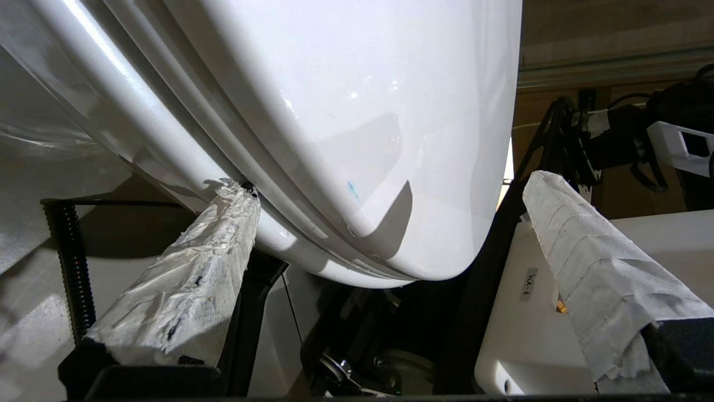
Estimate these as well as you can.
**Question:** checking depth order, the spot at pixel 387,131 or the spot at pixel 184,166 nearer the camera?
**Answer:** The spot at pixel 184,166

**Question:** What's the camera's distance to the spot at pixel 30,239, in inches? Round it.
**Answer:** Approximately 16 inches

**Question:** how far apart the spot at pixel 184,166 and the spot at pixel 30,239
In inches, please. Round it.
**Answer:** Approximately 17 inches

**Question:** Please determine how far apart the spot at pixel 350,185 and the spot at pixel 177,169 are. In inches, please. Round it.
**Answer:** Approximately 2 inches

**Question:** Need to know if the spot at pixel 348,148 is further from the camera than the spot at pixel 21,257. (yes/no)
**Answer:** No

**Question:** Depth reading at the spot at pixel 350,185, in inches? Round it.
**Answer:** Approximately 5 inches

